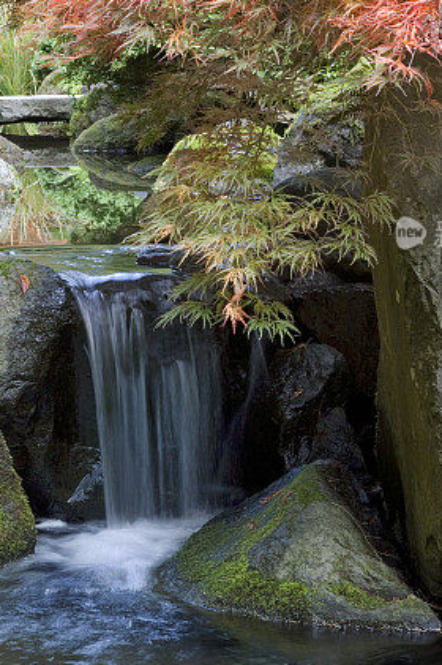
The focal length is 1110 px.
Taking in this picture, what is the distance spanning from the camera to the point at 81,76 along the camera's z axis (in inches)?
283

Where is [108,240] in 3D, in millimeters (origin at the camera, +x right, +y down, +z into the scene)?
(-868, -704, 8465)

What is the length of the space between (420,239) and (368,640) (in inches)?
61.2

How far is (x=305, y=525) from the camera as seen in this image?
4.69m

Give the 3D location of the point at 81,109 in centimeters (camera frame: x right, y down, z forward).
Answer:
(-191, -304, 1490)

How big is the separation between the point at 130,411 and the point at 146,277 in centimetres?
81

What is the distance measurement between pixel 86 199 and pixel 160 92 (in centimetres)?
580

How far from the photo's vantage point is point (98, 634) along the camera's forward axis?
4466 mm

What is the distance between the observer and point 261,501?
523 centimetres

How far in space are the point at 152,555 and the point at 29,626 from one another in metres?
1.02

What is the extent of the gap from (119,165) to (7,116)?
2468 mm

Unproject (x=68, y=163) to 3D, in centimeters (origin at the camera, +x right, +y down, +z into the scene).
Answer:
(-191, -211, 1370)

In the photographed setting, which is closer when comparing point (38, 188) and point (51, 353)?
point (51, 353)

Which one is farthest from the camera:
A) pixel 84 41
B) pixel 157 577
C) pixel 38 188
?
pixel 38 188

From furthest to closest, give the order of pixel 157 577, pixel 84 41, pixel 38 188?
pixel 38 188, pixel 157 577, pixel 84 41

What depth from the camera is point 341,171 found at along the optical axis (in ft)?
16.0

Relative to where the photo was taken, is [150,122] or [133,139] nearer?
[150,122]

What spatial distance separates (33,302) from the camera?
5965 mm

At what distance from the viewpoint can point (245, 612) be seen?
4605 mm

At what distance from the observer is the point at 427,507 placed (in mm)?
4530

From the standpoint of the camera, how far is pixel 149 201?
5045 millimetres

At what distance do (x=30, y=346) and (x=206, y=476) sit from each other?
3.88 ft

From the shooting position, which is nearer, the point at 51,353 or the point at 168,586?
the point at 168,586
